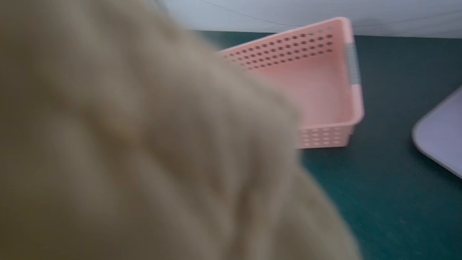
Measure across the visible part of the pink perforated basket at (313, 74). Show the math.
Actual size ≈ 22.7 cm
Opposite edges: (284, 31), (315, 148)
Size in pixels = √((315 - 284)² + (148 - 31)²) = 121 px
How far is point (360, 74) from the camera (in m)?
0.404
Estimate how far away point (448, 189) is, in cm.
28.0
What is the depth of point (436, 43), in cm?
36.6
